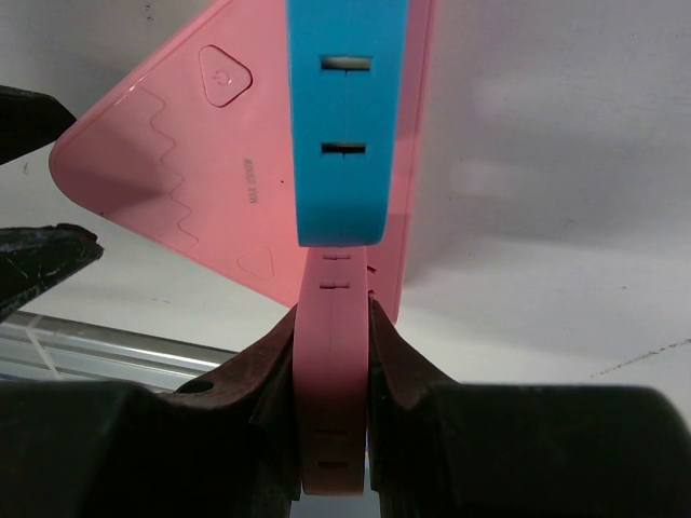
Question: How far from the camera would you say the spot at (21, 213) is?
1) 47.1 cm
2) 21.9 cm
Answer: 2)

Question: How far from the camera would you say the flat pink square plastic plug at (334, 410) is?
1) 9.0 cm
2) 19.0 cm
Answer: 1)

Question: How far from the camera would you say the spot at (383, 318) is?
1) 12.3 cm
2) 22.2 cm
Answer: 1)

